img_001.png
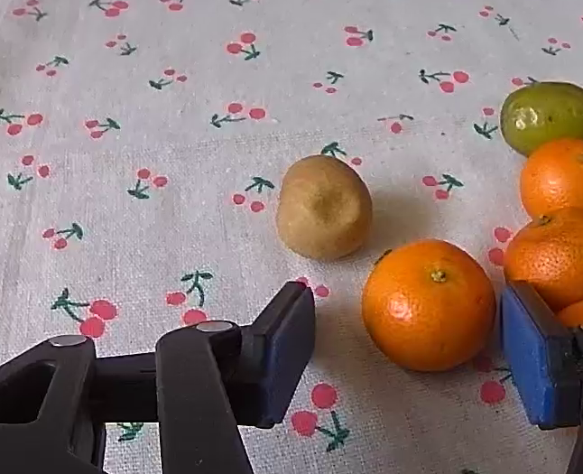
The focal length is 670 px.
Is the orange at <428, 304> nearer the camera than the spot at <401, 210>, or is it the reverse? orange at <428, 304>
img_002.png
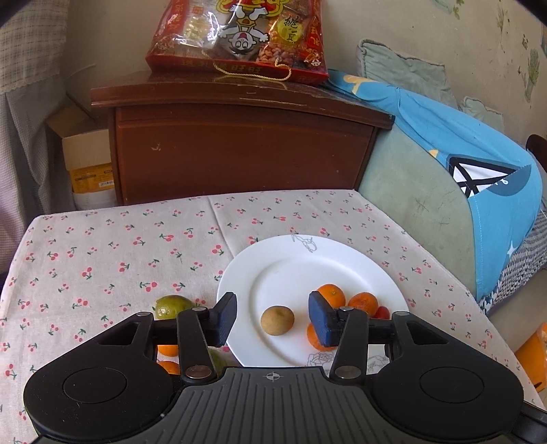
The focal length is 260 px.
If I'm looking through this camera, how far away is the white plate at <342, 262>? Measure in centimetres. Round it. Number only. 30
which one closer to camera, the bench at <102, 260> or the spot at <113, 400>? spot at <113, 400>
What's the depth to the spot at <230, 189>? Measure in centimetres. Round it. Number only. 41
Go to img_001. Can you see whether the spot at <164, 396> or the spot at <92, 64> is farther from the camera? spot at <92, 64>
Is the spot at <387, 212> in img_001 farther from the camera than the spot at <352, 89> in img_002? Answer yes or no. No.
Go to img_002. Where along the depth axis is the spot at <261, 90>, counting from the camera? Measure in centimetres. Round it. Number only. 31
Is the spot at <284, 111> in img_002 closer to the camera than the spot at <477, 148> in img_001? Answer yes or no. No.
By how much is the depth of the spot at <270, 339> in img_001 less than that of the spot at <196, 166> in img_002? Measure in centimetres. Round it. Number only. 25
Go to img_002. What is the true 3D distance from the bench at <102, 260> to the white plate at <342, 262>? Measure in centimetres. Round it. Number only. 28
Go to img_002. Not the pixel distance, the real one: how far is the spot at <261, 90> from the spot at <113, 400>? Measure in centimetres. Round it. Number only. 35
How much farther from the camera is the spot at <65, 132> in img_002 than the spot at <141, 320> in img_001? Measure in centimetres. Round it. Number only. 19
